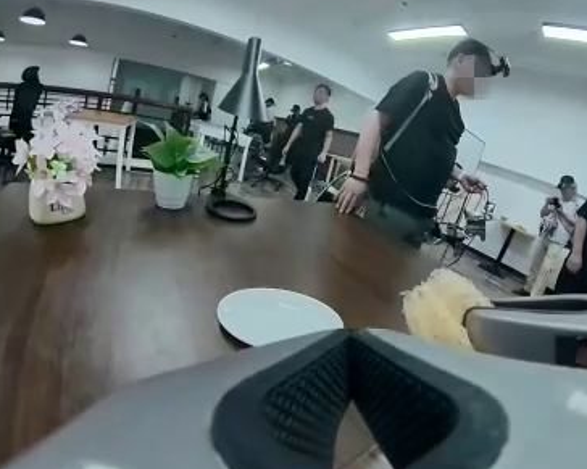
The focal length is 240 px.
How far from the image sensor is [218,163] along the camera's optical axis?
0.635 meters

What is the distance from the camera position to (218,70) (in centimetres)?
405.9

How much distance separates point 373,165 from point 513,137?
3.164 meters

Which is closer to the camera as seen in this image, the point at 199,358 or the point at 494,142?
the point at 199,358

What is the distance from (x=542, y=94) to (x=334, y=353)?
164.96 inches

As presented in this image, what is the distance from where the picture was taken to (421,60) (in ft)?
11.281

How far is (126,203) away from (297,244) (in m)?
0.441

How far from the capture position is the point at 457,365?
0.208 feet

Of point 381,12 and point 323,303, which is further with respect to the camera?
point 381,12

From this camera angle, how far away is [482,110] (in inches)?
105.07

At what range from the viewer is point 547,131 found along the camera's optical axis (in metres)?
1.936

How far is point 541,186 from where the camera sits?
2.121m

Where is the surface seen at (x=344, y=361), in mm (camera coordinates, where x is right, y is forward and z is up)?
(20, 100, -56)

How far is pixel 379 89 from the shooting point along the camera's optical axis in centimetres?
423.3

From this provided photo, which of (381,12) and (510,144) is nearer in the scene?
(510,144)

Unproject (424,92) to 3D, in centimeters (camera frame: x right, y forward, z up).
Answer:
(52.3, 80.4, 58.8)

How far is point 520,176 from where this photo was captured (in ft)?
7.710

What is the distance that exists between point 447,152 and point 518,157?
2854 millimetres

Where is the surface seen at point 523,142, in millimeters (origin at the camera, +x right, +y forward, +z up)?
(3076, 2244, 1223)

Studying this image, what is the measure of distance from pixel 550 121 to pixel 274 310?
3972 mm

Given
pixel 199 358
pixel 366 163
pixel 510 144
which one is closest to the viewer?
pixel 199 358

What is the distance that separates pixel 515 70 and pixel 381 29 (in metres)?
2.345

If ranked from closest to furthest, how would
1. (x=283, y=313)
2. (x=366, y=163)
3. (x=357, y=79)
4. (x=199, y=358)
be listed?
(x=199, y=358), (x=283, y=313), (x=366, y=163), (x=357, y=79)
